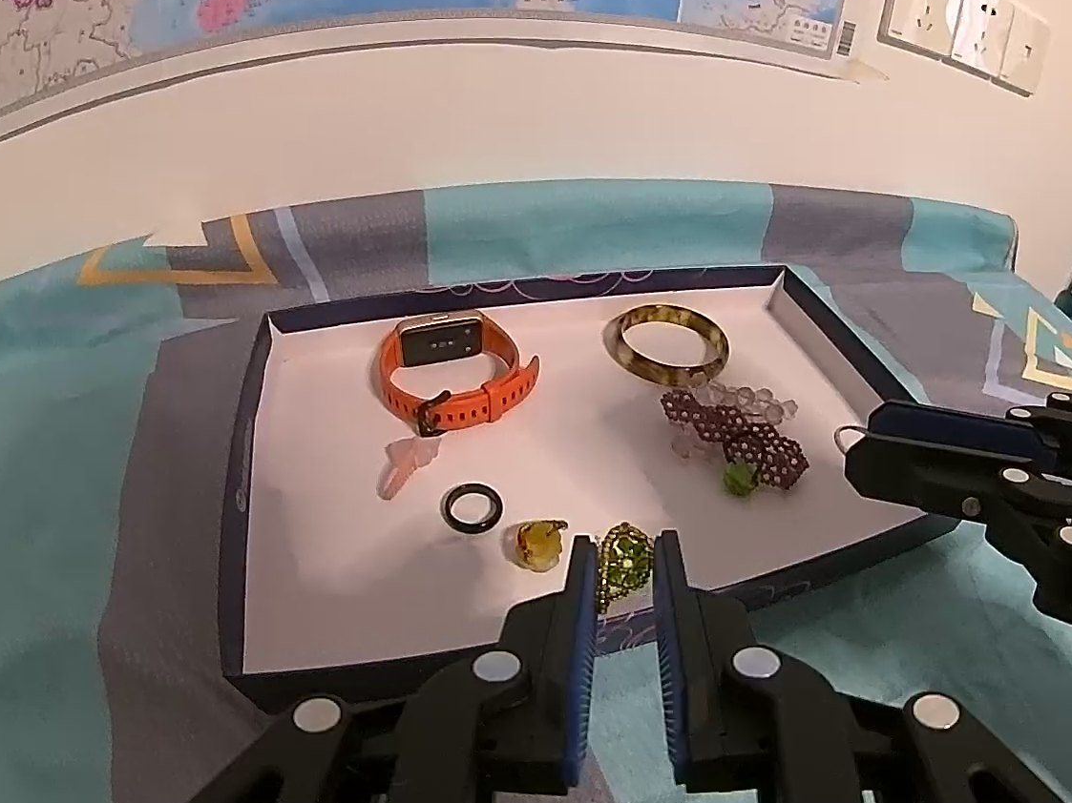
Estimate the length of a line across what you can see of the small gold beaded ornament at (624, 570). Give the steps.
Physical span ≈ 1.7 cm
Opposite edges: (623, 596), (627, 523)
Span in pixels = √((627 - 623)² + (596 - 523)²) = 73 px
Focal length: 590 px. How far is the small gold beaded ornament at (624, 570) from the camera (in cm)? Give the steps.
Distance from the camera = focal length × physical span / span in pixels = 590 × 1.7 / 73 = 13.7 cm
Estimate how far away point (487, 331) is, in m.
0.278
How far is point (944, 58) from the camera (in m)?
0.396
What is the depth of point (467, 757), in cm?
6.1
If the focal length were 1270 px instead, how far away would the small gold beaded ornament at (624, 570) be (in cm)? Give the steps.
Distance from the camera = focal length × physical span / span in pixels = 1270 × 1.7 / 73 = 29.6 cm
